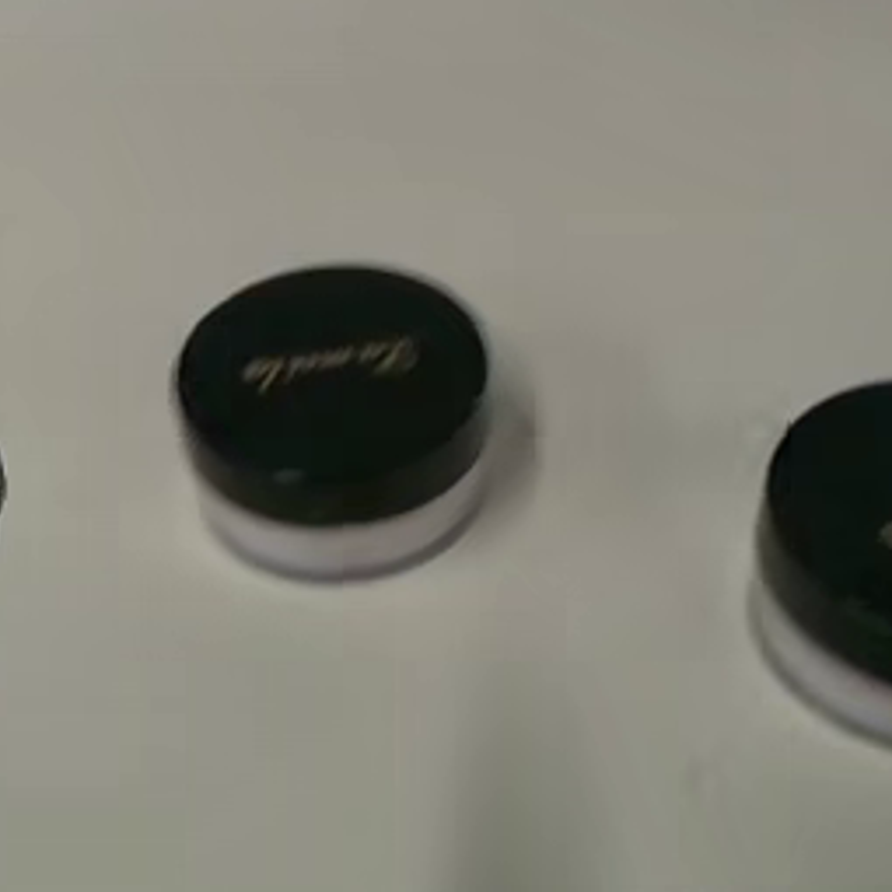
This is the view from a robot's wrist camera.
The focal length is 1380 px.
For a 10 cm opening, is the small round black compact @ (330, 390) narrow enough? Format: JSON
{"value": true}

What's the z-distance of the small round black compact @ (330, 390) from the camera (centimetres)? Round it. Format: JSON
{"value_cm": 22}

